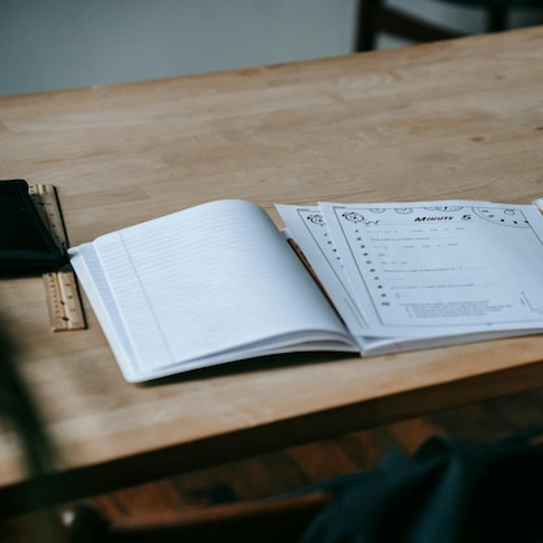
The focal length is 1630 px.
How far is the wooden ruler @ (x=61, y=278) from me, looking through this camera?
Options: 4.8 feet | 2.4 feet

4.8 feet

Report the point-to-point distance between the open notebook @ (x=332, y=283) and the wooden ruler @ (x=61, y=278).
Options: 0.8 feet | 1.6 feet

0.8 feet

